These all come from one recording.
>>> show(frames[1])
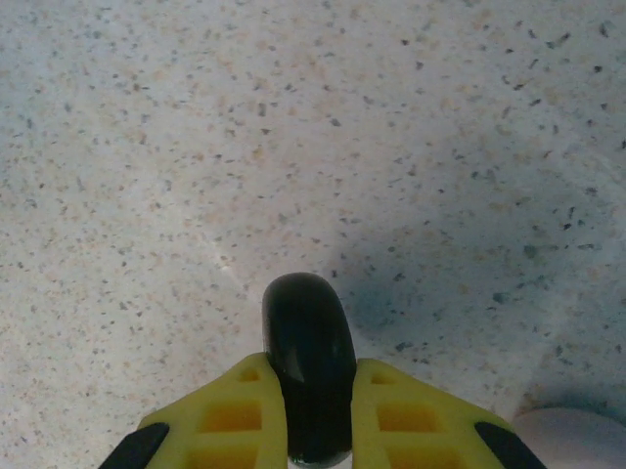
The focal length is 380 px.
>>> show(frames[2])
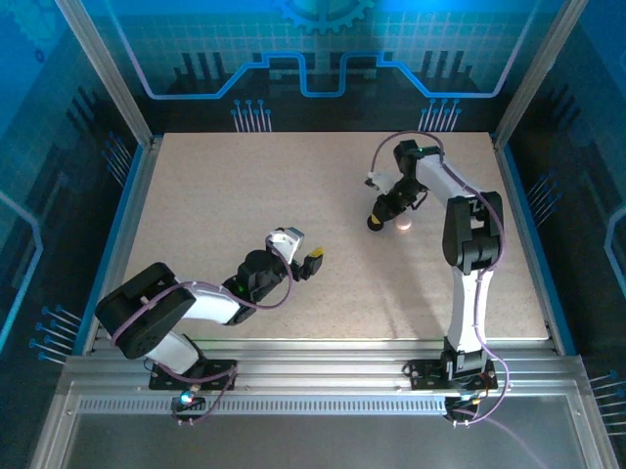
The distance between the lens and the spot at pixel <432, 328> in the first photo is 130 millimeters.
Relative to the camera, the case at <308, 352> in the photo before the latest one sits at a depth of 82 millimeters.
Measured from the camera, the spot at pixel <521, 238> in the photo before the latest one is 116 millimeters away.
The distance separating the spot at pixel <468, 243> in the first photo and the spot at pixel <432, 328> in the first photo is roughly 31 millimeters.
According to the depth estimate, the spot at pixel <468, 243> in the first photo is 121 millimeters from the camera.
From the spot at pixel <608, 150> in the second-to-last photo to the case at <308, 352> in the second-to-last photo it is 98 millimeters.
